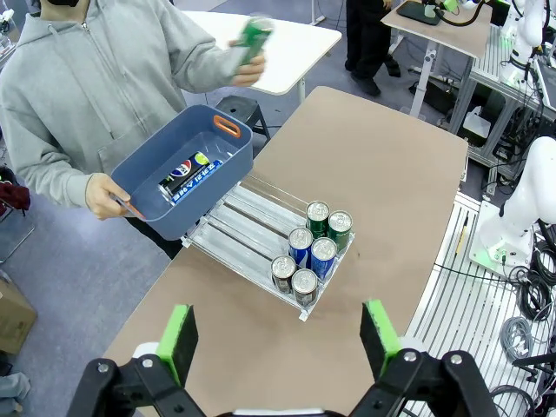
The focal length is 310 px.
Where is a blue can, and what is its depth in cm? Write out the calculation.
Location: (323, 249)
Endpoints: (311, 259), (334, 259)
Size in the image = 334 − 311 = 23 px
True size ≈ 4.6 cm
Distance from the camera = focal length × true size / size in the image = 310 × 4.6 / 23 = 62.0 cm
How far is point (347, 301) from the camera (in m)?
0.70
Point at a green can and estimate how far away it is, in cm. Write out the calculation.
Location: (317, 208)
Endpoints: (307, 218), (327, 221)
Size in the image = √((327 − 307)² + (221 − 218)²) = 20 px
True size ≈ 4.5 cm
Distance from the camera = focal length × true size / size in the image = 310 × 4.5 / 20 = 69.8 cm
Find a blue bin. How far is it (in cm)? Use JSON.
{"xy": [203, 129], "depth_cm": 76.0}
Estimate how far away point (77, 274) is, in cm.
174.5
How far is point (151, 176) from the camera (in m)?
0.71
